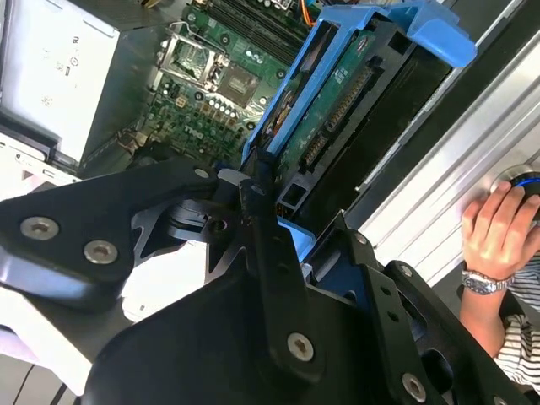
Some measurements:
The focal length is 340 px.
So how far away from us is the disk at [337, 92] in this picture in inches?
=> 4.9 in
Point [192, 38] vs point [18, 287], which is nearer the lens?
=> point [18, 287]
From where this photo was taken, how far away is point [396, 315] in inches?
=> 3.5 in
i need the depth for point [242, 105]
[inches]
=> 16.6 in
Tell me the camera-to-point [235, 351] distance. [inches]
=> 2.6 in
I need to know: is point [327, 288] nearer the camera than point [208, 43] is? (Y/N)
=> Y
